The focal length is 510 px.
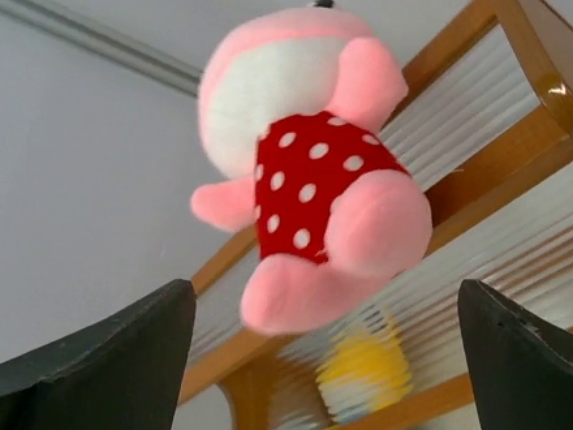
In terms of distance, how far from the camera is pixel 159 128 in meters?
0.71

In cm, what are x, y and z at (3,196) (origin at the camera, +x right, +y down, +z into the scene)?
(-32.2, -2.1, 61.4)

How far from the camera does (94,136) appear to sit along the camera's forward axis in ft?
2.19

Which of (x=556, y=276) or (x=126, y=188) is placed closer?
(x=556, y=276)

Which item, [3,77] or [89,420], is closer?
[89,420]

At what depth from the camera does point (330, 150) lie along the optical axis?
0.728ft

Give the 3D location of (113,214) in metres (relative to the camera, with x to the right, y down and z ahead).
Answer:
(-0.218, -0.001, 0.676)

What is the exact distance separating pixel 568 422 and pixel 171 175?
2.211 feet

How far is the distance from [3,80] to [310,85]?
515mm

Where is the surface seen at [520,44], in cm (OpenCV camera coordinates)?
(9.3, -6.8, 19.5)

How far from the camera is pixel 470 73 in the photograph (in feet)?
0.77

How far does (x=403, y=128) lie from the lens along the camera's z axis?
267 mm

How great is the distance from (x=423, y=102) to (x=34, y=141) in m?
0.53

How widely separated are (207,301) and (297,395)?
0.20m

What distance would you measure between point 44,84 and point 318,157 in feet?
1.75

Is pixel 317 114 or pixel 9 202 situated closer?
pixel 317 114

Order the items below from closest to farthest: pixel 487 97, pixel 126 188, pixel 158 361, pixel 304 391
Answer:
pixel 158 361, pixel 487 97, pixel 304 391, pixel 126 188

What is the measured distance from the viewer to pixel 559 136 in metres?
0.19

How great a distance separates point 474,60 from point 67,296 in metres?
0.57

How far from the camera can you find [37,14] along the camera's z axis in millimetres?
617

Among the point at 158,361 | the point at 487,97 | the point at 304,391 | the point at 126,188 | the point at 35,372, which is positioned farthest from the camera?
the point at 126,188

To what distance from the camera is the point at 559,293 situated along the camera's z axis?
0.44 metres

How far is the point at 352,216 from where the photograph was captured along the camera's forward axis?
0.18 m
